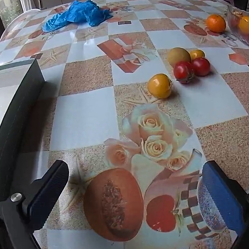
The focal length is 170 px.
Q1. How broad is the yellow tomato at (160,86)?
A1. 2.4 cm

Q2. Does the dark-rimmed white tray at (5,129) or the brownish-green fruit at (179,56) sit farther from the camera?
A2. the brownish-green fruit

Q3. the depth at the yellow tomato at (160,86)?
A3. 14.7 cm

